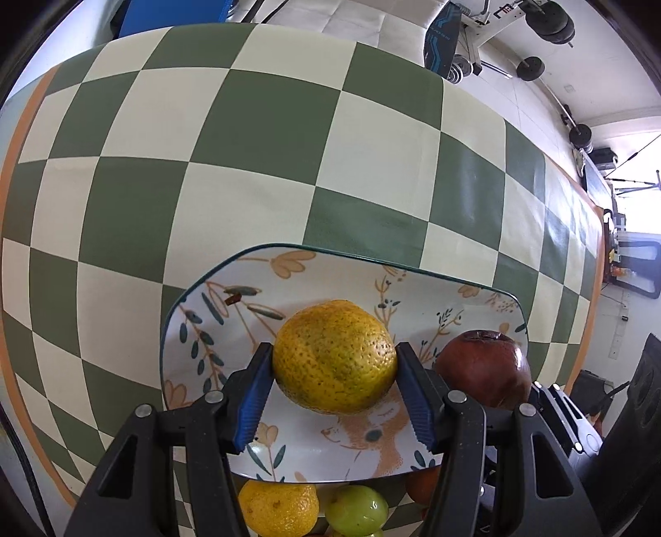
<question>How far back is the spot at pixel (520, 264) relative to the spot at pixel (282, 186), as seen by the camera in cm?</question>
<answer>About 5.3cm</answer>
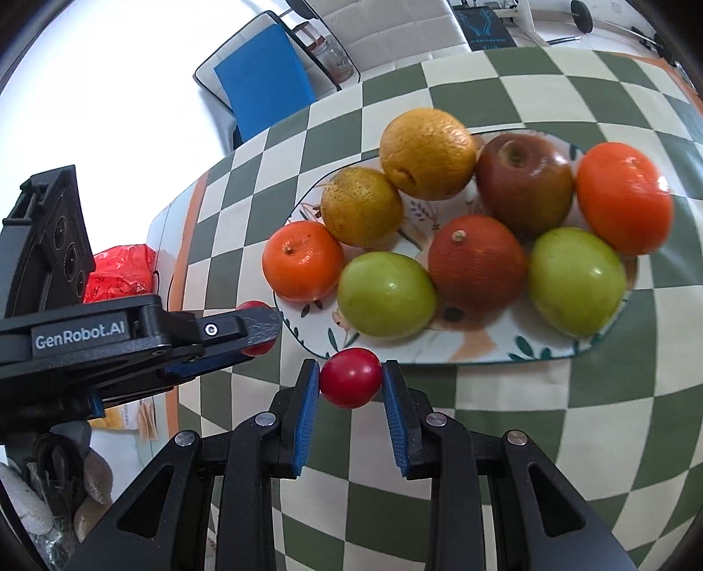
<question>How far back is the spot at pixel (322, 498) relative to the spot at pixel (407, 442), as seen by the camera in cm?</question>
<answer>About 12.7cm</answer>
